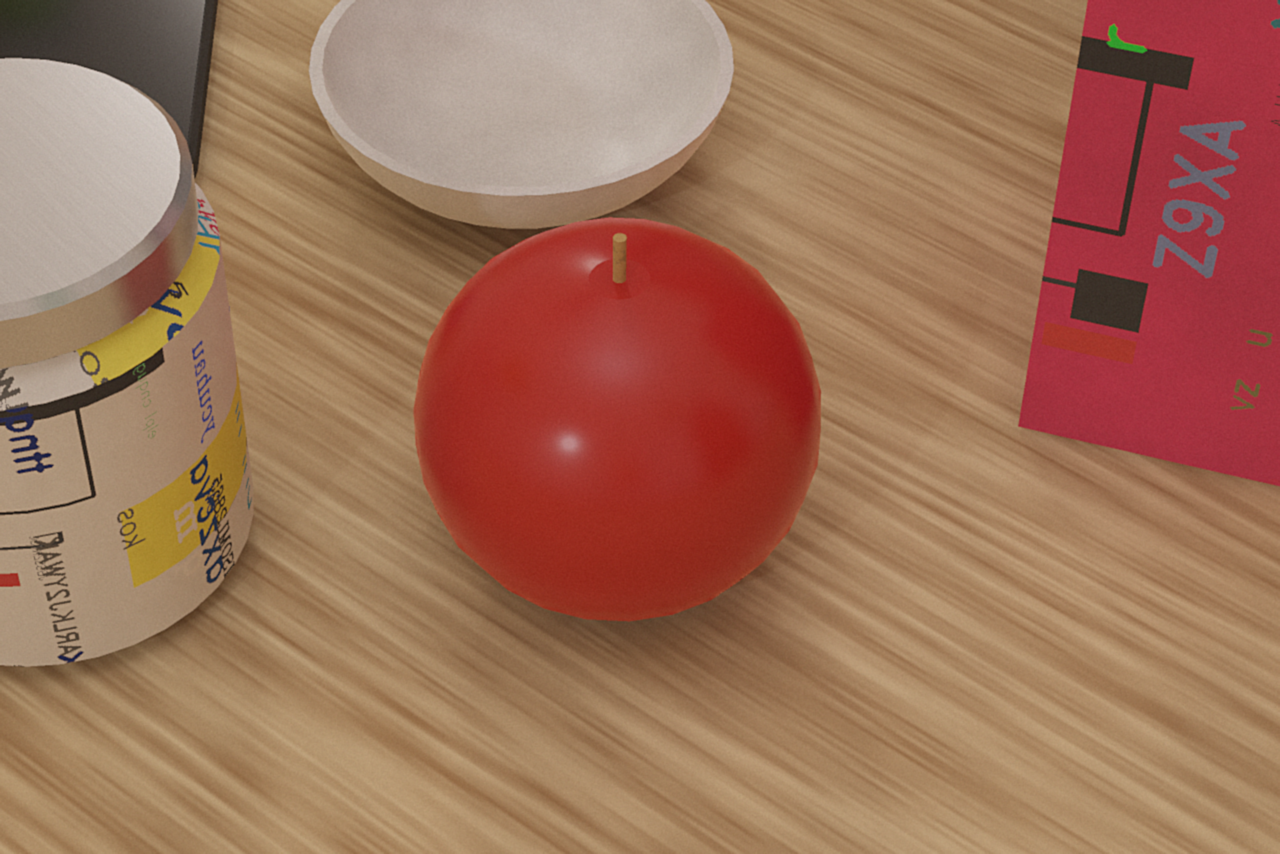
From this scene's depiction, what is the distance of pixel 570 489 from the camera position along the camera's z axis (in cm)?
47.9

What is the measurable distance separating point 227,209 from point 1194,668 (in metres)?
0.250

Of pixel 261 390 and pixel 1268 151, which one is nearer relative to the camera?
pixel 1268 151

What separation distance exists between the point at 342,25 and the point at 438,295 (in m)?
0.075

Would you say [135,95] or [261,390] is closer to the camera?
[135,95]

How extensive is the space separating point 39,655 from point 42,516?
39 mm

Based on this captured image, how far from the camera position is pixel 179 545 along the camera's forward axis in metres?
0.506

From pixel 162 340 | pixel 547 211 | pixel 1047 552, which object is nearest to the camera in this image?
pixel 162 340

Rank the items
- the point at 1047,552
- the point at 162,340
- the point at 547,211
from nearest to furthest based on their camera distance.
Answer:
the point at 162,340 → the point at 1047,552 → the point at 547,211

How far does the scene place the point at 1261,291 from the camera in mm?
521

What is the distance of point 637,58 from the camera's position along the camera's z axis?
0.641 meters

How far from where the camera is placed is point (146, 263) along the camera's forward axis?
0.463 meters

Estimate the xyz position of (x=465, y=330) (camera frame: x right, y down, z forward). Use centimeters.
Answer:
(-3.3, -1.8, 49.5)

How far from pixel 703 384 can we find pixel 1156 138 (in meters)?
0.103

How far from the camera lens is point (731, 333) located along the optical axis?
0.488 meters

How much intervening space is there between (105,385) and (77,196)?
0.035 meters

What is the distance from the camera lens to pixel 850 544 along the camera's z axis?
543 mm

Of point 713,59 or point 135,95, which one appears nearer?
point 135,95

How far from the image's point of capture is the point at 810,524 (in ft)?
1.795

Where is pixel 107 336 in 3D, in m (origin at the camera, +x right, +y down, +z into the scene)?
(-0.095, -0.016, 0.467)

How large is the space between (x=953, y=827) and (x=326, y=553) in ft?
0.465

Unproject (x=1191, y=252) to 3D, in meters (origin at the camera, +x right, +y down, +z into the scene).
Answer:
(0.110, -0.035, 0.520)

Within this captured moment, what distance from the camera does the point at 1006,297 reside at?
0.598 m
